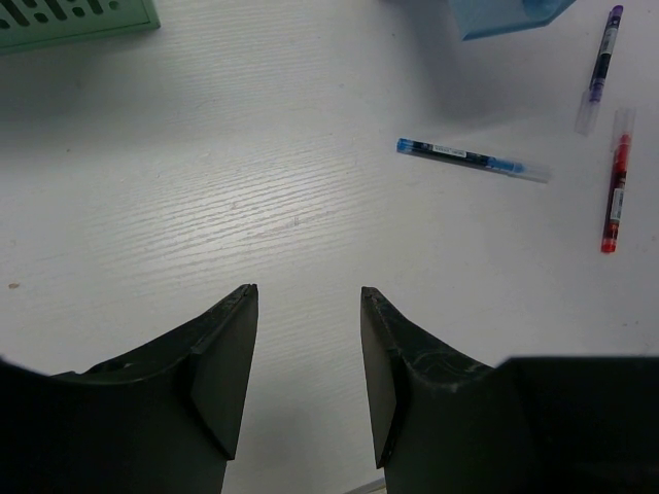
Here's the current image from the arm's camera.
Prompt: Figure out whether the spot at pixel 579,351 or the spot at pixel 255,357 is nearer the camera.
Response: It's the spot at pixel 255,357.

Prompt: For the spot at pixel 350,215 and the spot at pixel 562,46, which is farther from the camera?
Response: That would be the spot at pixel 562,46.

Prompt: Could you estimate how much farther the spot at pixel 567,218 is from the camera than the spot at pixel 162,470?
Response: Looks like 284 mm.

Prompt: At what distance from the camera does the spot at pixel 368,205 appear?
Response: I'd estimate 325 mm.

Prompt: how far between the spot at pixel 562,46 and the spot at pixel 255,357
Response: Approximately 397 mm.

